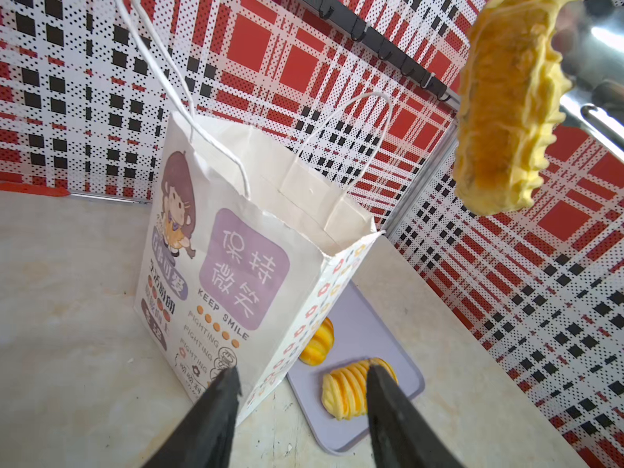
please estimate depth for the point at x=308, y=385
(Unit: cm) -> 40.0
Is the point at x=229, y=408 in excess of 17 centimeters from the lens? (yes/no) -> No
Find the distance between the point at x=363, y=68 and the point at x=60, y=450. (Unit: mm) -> 758
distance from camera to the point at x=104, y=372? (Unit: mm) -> 298
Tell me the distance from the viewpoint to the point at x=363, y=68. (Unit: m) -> 0.616
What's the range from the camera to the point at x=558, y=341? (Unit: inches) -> 25.5
